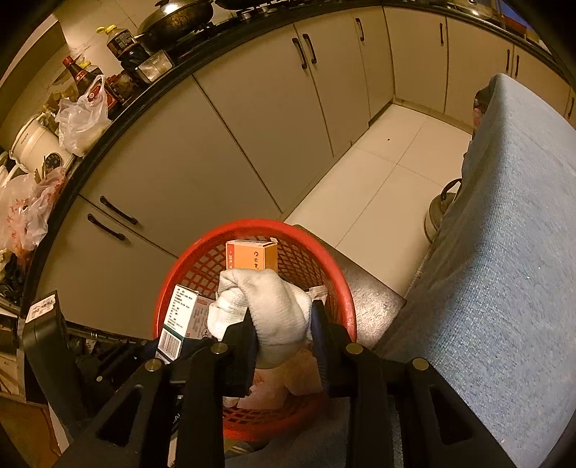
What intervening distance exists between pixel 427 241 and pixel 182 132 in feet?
2.999

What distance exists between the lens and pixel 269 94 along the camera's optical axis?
0.556 meters

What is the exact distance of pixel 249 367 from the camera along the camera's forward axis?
7.3cm

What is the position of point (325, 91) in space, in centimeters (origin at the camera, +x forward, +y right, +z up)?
(69.8, 16.3, 61.6)

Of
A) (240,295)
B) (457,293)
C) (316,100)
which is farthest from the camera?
(316,100)

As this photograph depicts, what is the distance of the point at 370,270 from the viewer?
0.788 meters

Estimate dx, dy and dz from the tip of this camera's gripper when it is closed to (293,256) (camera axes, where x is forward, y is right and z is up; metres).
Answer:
(0.084, 0.008, 0.029)

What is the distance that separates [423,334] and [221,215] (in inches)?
27.64

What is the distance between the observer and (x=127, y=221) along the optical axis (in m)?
0.473

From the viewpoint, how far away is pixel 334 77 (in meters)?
0.676

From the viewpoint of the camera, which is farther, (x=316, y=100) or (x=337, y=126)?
(x=337, y=126)

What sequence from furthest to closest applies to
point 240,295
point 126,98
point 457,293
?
point 126,98, point 240,295, point 457,293

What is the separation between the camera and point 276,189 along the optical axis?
84.6 cm

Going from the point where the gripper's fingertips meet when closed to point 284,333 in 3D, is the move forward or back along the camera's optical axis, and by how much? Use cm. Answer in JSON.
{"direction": "back", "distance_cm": 2.9}

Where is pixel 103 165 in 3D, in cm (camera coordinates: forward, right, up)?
(35.0, -40.8, 18.9)

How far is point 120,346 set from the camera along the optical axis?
15.1 cm

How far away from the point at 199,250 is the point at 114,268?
0.483 meters

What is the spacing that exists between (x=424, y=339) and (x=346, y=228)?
0.841 m

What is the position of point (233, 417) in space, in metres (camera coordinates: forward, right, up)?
(0.157, -0.046, -0.156)

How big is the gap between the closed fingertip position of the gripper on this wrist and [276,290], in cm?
2.6

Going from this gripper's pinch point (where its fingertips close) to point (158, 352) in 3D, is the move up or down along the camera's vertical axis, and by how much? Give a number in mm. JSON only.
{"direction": "down", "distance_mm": 56}

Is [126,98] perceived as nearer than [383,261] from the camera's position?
Yes

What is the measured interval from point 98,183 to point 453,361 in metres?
0.615

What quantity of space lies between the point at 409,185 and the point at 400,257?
35.9cm

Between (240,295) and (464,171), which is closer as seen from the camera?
(240,295)

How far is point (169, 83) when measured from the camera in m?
0.347

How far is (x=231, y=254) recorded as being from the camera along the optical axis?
21.2 cm
